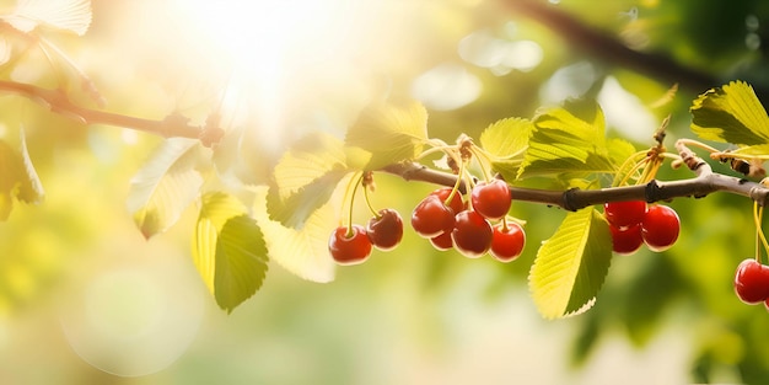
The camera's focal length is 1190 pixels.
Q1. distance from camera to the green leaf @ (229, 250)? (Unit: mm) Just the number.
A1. 585

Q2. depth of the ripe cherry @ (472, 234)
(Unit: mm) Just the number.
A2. 534

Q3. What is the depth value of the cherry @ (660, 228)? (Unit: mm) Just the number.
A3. 549

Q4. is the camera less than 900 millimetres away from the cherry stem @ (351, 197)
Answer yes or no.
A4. Yes

